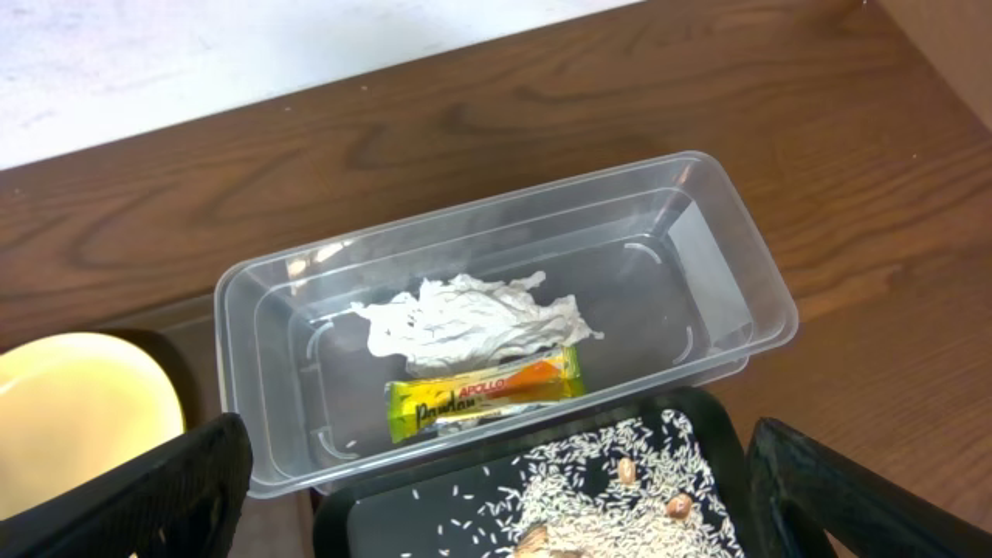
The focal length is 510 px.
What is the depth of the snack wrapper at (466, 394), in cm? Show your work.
Real size ≈ 13.4 cm
Edge pixels: (387, 414), (578, 367)
Size in pixels = √((578 − 387)² + (414 − 367)²) = 197 px
Depth = focal length × real size / size in pixels = 510 × 13.4 / 197 = 34.7 cm
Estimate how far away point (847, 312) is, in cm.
39.0
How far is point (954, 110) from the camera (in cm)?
46.4
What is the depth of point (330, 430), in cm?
35.3
